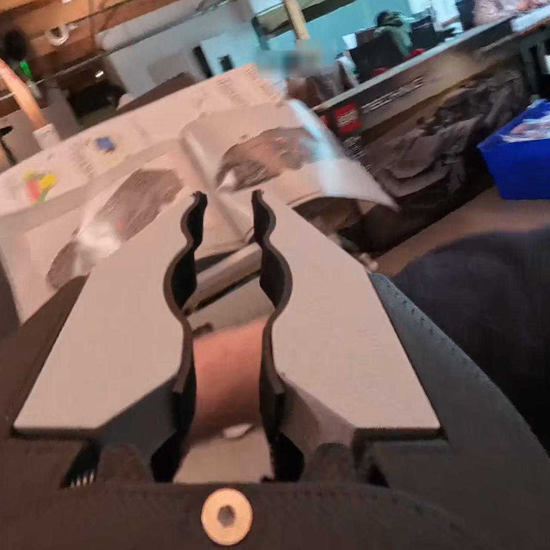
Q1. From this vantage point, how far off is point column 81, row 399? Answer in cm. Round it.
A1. 7 cm

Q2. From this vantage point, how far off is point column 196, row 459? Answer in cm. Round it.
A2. 46 cm

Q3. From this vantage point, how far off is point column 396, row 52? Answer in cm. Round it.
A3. 346 cm

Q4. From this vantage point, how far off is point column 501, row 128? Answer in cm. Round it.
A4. 74 cm

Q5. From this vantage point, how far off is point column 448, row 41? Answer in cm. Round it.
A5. 69 cm

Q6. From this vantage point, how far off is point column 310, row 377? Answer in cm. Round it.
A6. 7 cm

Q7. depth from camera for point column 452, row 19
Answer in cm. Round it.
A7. 420 cm

